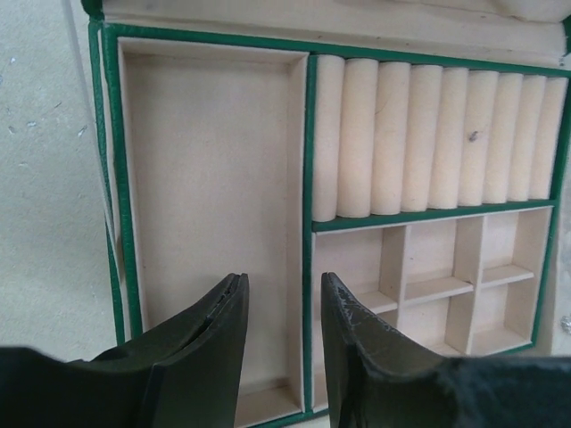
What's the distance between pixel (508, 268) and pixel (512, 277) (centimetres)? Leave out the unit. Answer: 0.8
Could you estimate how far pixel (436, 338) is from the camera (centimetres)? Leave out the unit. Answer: 20.9
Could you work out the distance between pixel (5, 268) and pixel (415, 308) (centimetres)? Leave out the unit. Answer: 20.3
